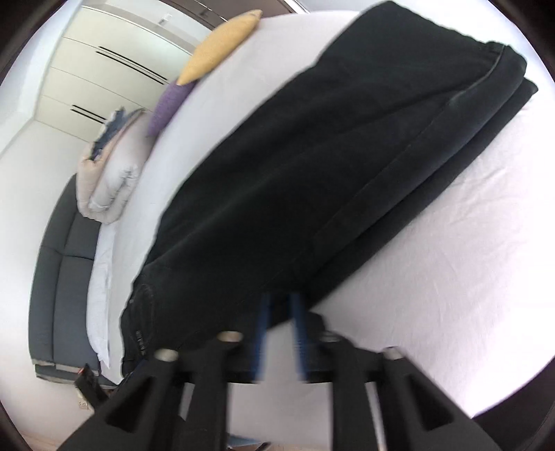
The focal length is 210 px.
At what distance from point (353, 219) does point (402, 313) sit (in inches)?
2.45

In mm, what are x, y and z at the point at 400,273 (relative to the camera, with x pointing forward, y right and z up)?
(109, 72, -19)

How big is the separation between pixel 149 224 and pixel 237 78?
43.1 cm

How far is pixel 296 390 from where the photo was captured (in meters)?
0.127

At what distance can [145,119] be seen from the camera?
37.63 inches

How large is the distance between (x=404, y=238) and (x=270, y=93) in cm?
28.1

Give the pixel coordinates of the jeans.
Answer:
[330,166]

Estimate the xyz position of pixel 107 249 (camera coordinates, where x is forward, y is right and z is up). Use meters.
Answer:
(1.041, -1.091, -0.052)

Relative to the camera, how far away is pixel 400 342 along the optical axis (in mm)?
97

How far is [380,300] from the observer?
0.113m

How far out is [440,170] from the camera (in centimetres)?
9.2

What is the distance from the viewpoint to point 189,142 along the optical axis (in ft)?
1.486

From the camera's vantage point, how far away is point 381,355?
66 mm

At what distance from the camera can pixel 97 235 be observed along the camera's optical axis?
1.198 m

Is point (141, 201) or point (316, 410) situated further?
point (141, 201)

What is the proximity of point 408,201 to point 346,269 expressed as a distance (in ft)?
0.181

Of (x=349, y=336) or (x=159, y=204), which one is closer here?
(x=349, y=336)

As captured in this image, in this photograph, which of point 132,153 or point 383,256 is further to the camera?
point 132,153

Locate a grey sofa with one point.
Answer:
(62, 277)
